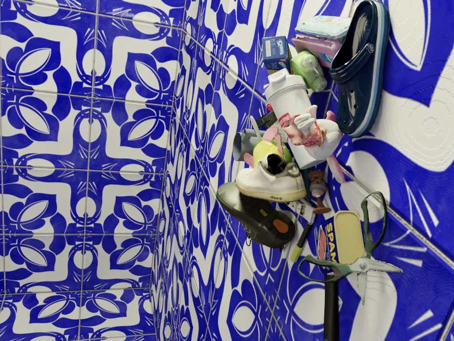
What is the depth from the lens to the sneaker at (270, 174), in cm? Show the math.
Edge pixels: (235, 182), (304, 182)
Actual span across the view ~ 16.4 cm
Span in pixels = 304 - 235 = 69 px
Focal length ~ 430 px
Depth = focal length * actual span / span in pixels = 430 * 16.4 / 69 = 102.2 cm
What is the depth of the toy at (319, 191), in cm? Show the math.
Edge pixels: (315, 169), (322, 214)
Actual span across the view ~ 9.9 cm
Span in pixels = sqrt((322 - 315)**2 + (214 - 169)**2) = 46 px
Depth = focal length * actual span / span in pixels = 430 * 9.9 / 46 = 92.5 cm
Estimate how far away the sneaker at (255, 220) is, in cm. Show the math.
Edge pixels: (218, 187), (289, 241)
Actual span across the view ~ 24.0 cm
Span in pixels = sqrt((289 - 218)**2 + (241 - 187)**2) = 89 px
Depth = focal length * actual span / span in pixels = 430 * 24.0 / 89 = 116.0 cm
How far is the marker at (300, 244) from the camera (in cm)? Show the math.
Edge pixels: (309, 222), (292, 262)
Actual span across the view ~ 10.2 cm
Span in pixels = sqrt((309 - 292)**2 + (262 - 222)**2) = 43 px
Depth = focal length * actual span / span in pixels = 430 * 10.2 / 43 = 102.0 cm
